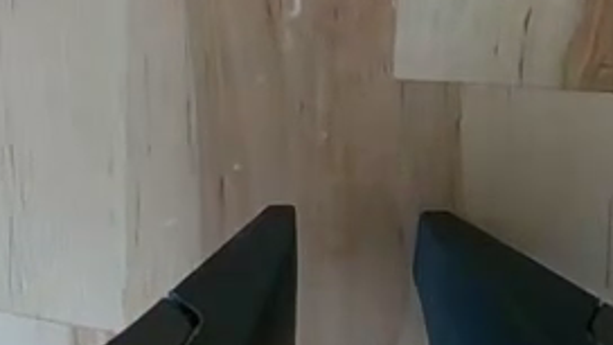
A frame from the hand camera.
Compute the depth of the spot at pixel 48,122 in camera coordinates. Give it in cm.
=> 10.3 centimeters.
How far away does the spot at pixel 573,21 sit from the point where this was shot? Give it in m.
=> Its depth is about 0.084 meters.
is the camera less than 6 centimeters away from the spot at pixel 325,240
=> Nope.
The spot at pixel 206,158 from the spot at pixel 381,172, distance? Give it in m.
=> Close to 0.024 meters.
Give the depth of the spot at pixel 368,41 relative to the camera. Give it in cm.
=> That's 9.0 centimeters.
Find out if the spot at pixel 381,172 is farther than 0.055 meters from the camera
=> Yep.
